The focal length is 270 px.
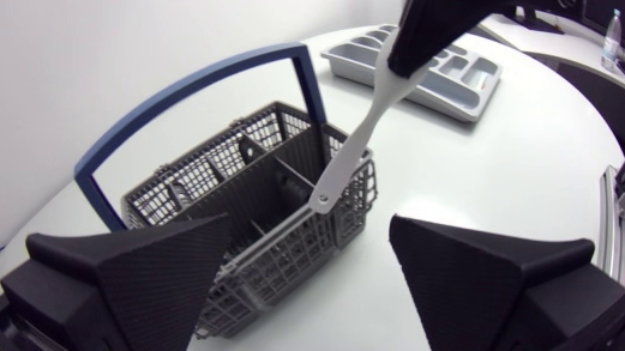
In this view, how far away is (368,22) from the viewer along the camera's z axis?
1.018m

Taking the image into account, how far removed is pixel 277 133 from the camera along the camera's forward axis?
1.124 ft

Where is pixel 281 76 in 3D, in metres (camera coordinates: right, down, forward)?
(-0.076, -0.240, 0.623)

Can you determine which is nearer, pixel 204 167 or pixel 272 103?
pixel 204 167

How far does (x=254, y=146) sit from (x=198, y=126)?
11.69 inches

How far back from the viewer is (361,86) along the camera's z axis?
1.773 ft

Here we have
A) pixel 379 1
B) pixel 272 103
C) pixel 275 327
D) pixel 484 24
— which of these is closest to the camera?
pixel 275 327

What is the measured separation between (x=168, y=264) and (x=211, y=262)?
0.028 metres

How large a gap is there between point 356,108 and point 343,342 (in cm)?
39.2

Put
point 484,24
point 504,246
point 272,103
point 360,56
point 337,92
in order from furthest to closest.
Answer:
point 484,24 → point 360,56 → point 337,92 → point 272,103 → point 504,246

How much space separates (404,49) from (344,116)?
1.254 ft

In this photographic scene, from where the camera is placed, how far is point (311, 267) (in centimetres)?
26.9

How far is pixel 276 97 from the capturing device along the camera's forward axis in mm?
552

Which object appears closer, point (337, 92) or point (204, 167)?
point (204, 167)

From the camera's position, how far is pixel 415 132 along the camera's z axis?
423 mm

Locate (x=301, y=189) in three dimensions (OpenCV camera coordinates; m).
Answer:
(-0.010, 0.013, 0.250)

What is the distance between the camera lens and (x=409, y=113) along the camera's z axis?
18.17 inches

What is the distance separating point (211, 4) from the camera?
54.9 centimetres

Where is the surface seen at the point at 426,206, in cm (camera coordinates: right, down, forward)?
(14.5, 4.2, 32.5)

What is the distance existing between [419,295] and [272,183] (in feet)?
0.696

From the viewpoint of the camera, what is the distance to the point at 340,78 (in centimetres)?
57.9

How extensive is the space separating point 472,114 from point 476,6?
0.380 metres

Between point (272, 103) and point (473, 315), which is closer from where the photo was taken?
point (473, 315)
